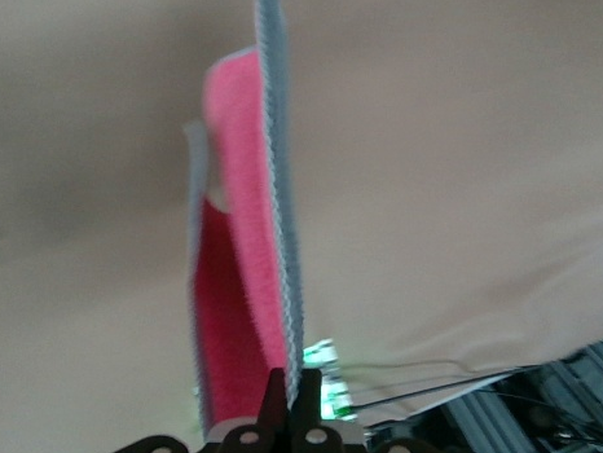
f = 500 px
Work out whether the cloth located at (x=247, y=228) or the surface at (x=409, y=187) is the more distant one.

the surface at (x=409, y=187)

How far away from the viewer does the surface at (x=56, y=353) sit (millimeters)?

roughly 612 mm

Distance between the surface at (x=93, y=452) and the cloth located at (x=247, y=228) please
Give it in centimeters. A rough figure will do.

roughly 69 cm

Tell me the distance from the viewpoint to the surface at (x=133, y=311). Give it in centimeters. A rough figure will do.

roughly 61 cm

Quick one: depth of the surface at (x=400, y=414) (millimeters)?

roughly 859 mm

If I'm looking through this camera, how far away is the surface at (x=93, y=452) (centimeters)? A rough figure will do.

roughly 72 cm

